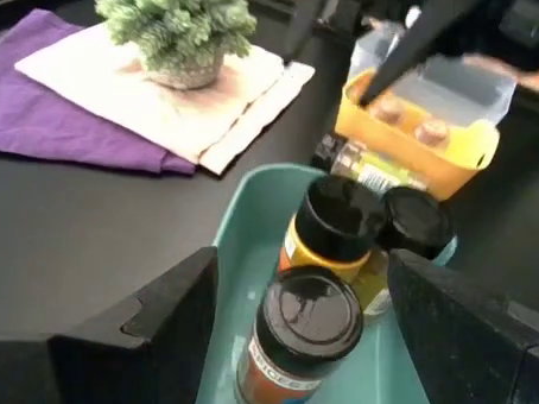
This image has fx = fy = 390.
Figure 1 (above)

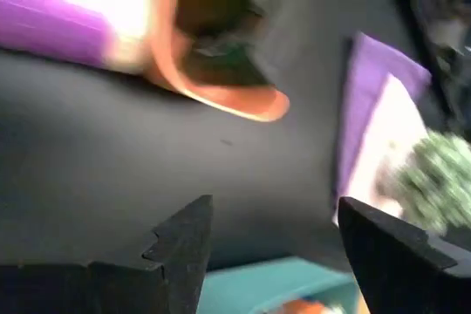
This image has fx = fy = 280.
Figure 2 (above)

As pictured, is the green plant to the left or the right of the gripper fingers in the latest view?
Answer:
right
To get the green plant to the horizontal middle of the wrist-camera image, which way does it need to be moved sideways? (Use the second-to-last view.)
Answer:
right
